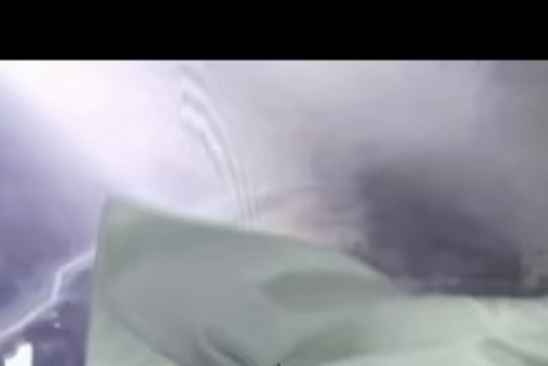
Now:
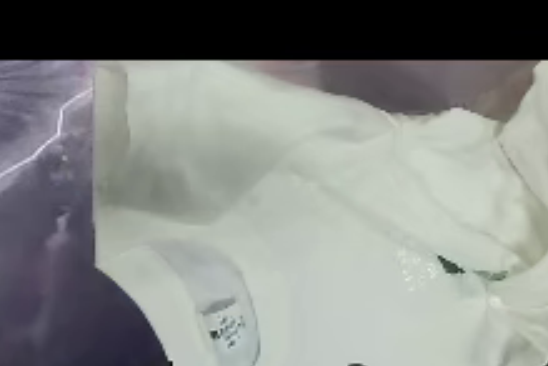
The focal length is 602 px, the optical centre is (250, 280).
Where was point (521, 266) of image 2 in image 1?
out of view
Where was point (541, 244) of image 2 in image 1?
out of view
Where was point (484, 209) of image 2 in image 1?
out of view
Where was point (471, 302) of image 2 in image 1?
out of view
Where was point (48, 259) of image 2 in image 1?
out of view
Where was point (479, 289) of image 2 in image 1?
out of view
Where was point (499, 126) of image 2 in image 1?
out of view
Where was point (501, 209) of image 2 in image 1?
out of view
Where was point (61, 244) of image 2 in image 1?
out of view
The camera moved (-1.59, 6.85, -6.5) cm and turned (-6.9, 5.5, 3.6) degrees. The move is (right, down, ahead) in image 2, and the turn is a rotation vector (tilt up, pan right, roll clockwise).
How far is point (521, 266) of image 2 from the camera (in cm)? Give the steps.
In image 1: out of view, so can't triangulate
Estimated depth ≈ 50.8 cm
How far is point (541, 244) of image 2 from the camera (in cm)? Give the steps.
In image 1: out of view, so can't triangulate
Estimated depth ≈ 52.7 cm
